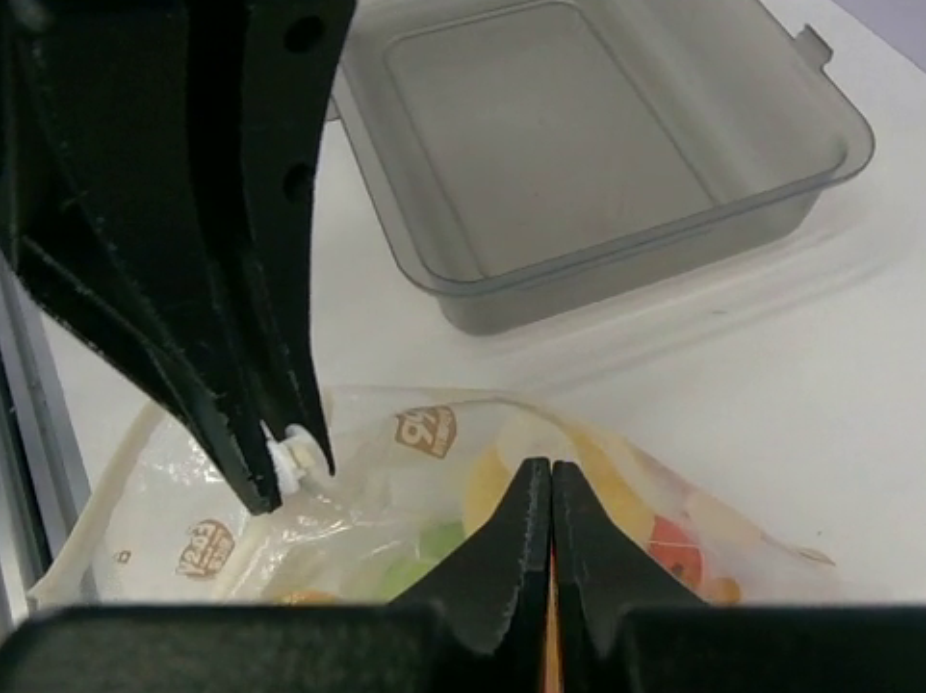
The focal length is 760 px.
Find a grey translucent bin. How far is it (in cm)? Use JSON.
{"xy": [582, 120], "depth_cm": 59.9}
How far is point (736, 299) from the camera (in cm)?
51.0
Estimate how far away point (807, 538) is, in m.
0.42
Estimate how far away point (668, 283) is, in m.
0.52
